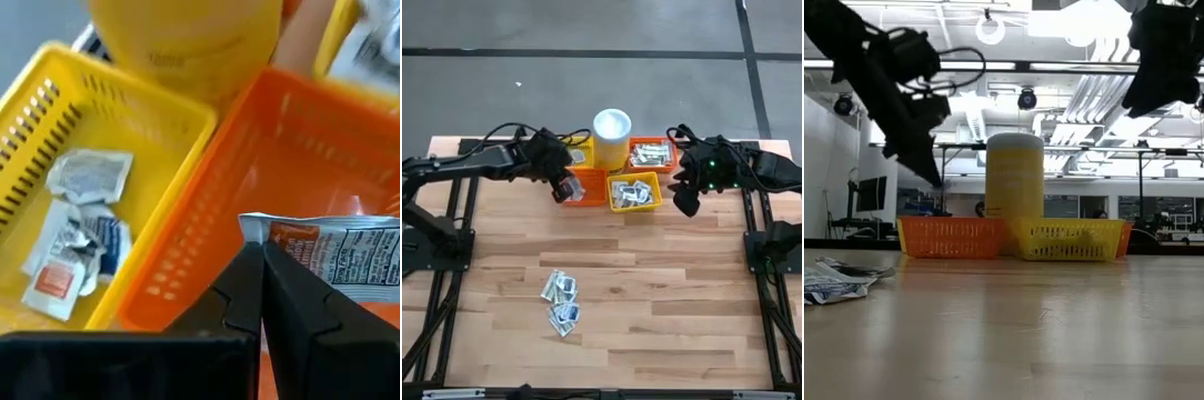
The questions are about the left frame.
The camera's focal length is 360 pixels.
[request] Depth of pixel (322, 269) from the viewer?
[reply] 0.107 m.
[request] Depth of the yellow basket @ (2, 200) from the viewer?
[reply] 0.228 m.
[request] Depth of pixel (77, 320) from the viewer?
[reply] 0.213 m.
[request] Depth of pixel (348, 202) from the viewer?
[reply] 0.218 m.
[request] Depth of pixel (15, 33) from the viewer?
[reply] 1.412 m.
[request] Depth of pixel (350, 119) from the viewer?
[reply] 0.189 m.
